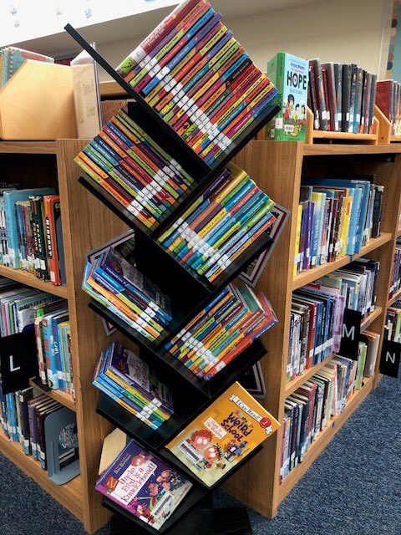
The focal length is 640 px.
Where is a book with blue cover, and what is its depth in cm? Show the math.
Location: (144, 485)
Edges: (109, 466), (179, 504)
Size in pixels = sqrt((179 - 109)^2 + (504 - 466)^2) = 80 px
True size: about 19.3 cm
Distance = focal length * true size / size in pixels = 640 * 19.3 / 80 = 154.4 cm
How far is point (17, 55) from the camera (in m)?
1.641
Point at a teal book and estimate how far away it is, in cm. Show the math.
Location: (289, 97)
Edges: (289, 53), (289, 140)
Size in pixels = 140 - 53 = 87 px
True size: about 20.7 cm
Distance = focal length * true size / size in pixels = 640 * 20.7 / 87 = 152.3 cm
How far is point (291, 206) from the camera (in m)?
1.493
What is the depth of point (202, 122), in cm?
132.2
